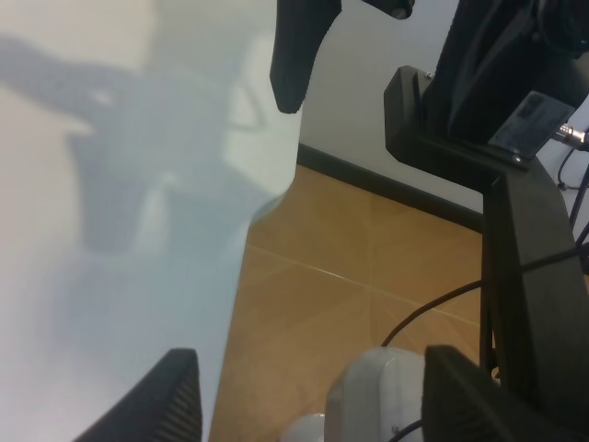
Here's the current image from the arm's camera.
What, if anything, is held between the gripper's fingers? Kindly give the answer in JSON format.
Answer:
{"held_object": null}
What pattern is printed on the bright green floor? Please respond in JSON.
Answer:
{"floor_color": "brown", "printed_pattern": null, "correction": "The floor is not bright green; it is brown, with visible lines between its tiles."}
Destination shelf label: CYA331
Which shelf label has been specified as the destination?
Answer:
The specified destination shelf label is CYA331.
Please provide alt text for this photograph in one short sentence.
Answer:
A view from a robot-mounted camera shows a white surface, black mechanical parts and a brown tiled floor.
How far off is the point at 350,277 from whoever took this picture? Tell me briefly.
Answer:
About 48.0 inches.
